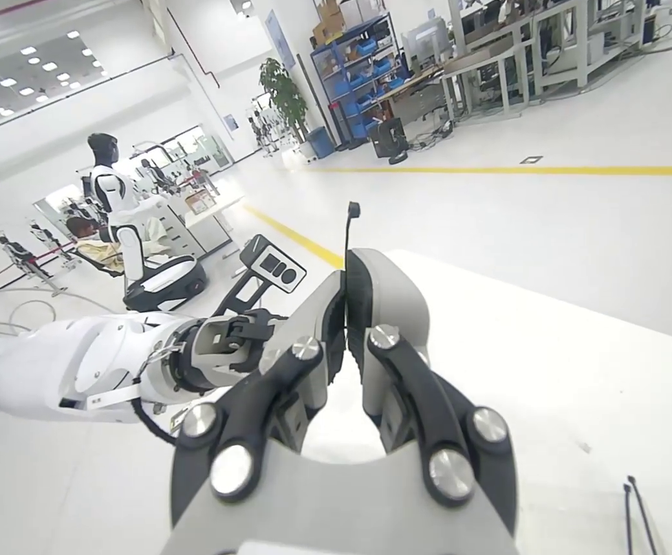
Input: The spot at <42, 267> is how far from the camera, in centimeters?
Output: 512 centimeters
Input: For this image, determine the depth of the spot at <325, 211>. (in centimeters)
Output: 315 centimeters
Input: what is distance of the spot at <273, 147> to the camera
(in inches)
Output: 234 inches
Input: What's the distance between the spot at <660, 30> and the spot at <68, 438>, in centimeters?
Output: 660 centimeters
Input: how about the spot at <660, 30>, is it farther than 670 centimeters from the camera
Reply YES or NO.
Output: NO
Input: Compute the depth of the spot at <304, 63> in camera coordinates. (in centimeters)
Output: 421 centimeters
